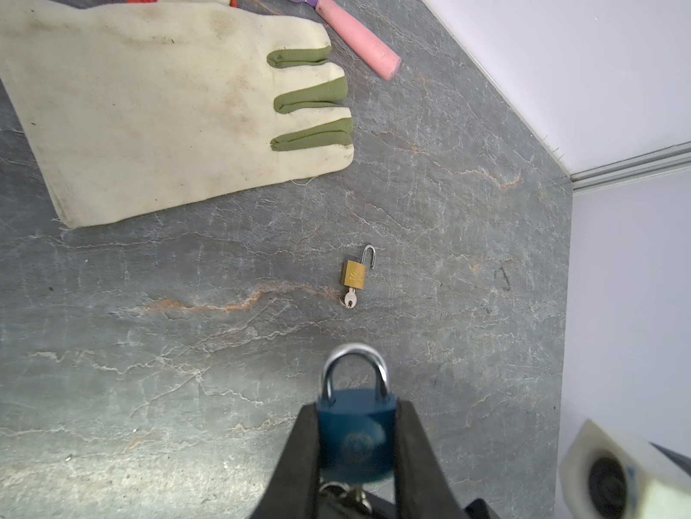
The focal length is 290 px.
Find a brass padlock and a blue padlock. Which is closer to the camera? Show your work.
Brass padlock: at (354, 269), depth ≈ 29.9 cm
Blue padlock: at (357, 414), depth ≈ 8.4 cm
Comparison: 8.4 < 29.9
Closer to the camera: blue padlock
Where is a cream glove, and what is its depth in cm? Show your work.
Pixel: (147, 91)
Endpoints: (19, 116), (330, 45)
Size in the image = √((330 − 19)² + (116 − 45)²) = 319 px
Real size ≈ 24.6 cm
Depth = focal length × real size / size in the image = 290 × 24.6 / 319 = 22.4 cm
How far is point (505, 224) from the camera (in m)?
0.484
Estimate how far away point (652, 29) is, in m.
0.409
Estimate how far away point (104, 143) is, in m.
0.199
